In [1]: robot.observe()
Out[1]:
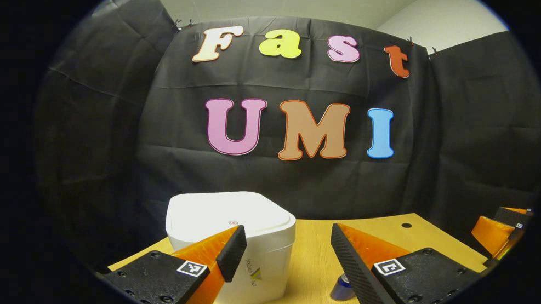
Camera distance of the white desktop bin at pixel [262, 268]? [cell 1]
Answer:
220 mm.
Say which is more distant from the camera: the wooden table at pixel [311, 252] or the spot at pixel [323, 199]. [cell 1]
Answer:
The spot at pixel [323, 199].
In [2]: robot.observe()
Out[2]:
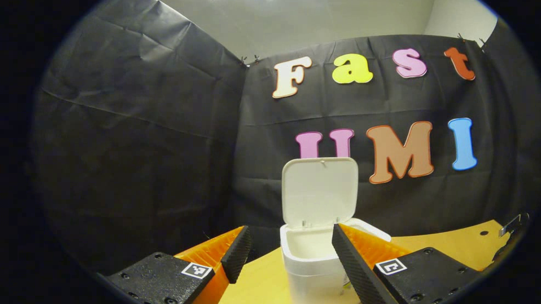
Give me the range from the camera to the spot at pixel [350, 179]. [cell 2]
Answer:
389 mm.
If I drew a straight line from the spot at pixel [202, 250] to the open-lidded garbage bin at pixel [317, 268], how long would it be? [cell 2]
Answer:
251 mm.
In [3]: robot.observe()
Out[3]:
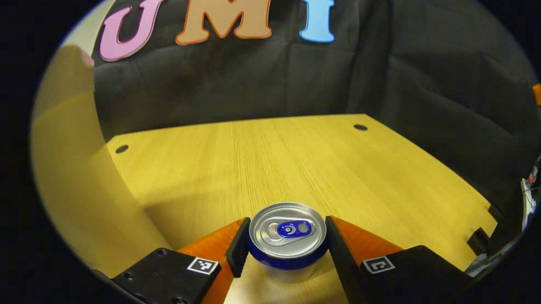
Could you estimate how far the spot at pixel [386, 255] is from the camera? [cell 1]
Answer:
71 mm.
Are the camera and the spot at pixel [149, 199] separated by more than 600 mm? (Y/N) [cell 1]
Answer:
Y.
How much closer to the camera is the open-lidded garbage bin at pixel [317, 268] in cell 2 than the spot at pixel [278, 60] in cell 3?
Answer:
305 mm.
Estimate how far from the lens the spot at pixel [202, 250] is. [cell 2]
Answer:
93 mm.
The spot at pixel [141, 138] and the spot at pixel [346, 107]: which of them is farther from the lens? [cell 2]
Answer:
The spot at pixel [346, 107].
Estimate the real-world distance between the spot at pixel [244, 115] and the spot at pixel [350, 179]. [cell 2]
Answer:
875 mm.
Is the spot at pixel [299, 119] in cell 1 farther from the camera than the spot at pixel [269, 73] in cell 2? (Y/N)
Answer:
N.
